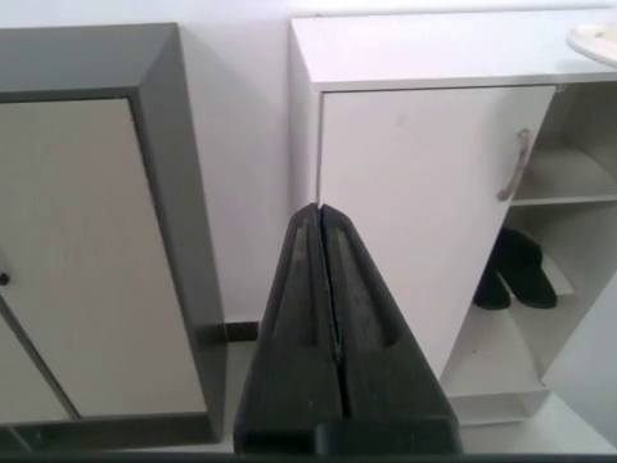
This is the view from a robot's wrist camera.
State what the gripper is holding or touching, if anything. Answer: The gripper is closed and isn't holding anything.
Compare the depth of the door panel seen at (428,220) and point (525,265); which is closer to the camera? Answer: door panel seen at (428,220)
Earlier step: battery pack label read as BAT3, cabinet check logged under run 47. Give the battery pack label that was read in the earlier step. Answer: BAT3
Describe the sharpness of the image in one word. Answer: Soft
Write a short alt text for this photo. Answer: Robot gripper facing two cabinets
